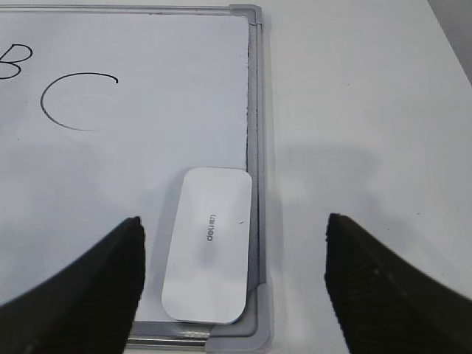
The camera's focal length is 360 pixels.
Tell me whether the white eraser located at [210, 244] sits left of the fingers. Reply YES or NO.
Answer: YES
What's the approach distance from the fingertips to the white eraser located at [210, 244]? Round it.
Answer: about 13 cm
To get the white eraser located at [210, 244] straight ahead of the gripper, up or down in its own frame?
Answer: down
